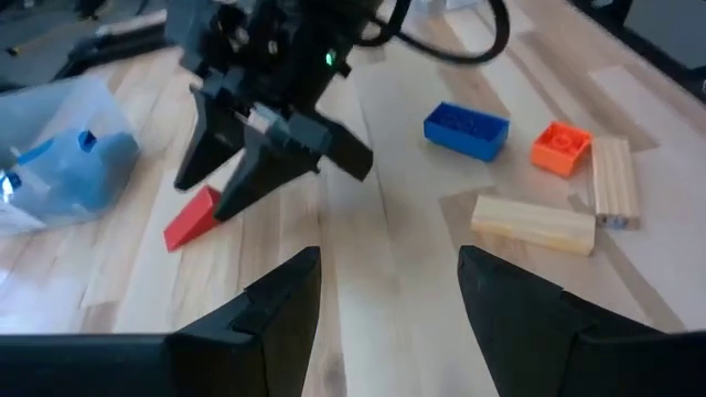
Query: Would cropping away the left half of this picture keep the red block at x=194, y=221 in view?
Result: no
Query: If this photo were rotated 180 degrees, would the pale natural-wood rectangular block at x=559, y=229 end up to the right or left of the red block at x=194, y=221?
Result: left
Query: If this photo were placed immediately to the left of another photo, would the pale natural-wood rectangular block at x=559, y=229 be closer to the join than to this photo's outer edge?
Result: yes
